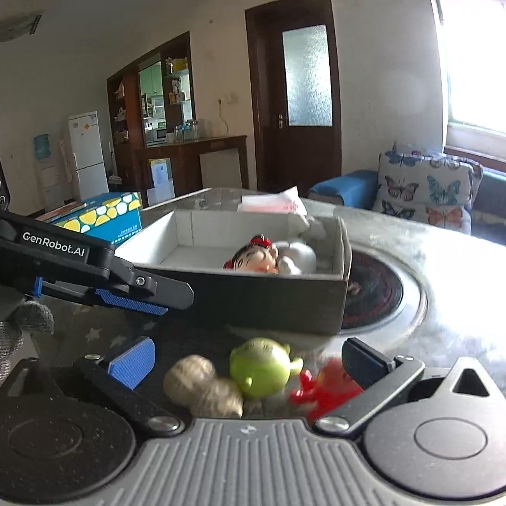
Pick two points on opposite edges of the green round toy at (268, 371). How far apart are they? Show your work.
Actual span ~ 4.7 cm
Endpoints: (246, 342), (282, 389)
Span in pixels = sqrt((282 - 246)**2 + (389 - 342)**2) = 59 px
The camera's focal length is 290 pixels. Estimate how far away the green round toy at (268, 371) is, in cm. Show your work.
Distance = focal length * actual span / span in pixels = 290 * 4.7 / 59 = 23.1 cm
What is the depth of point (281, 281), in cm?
27.9
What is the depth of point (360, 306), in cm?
34.6
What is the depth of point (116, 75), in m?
3.487
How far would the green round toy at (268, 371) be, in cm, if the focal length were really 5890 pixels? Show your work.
Distance = focal length * actual span / span in pixels = 5890 * 4.7 / 59 = 469.2 cm
